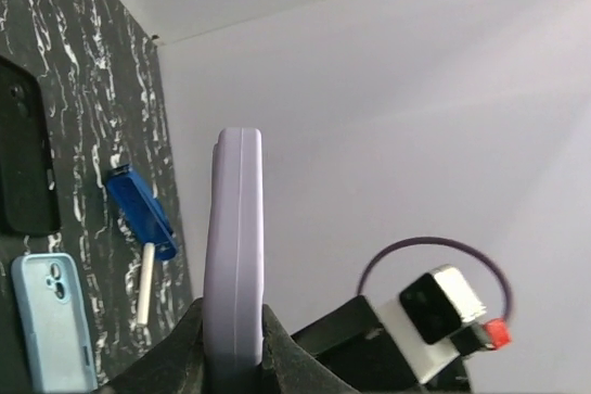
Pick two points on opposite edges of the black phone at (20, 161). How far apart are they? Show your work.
True size ~ 15.2 cm
Endpoints: (9, 60), (29, 234)
Apparent size = sqrt((29 - 9)**2 + (234 - 60)**2) = 175 px
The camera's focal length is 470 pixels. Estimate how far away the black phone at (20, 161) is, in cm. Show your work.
Depth = focal length * true size / apparent size = 470 * 15.2 / 175 = 40.8 cm
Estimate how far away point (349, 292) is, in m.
0.799
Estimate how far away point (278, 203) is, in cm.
83.5
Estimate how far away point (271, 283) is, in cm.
82.9
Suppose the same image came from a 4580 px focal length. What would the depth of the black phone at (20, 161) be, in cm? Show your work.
Depth = focal length * true size / apparent size = 4580 * 15.2 / 175 = 397.8 cm
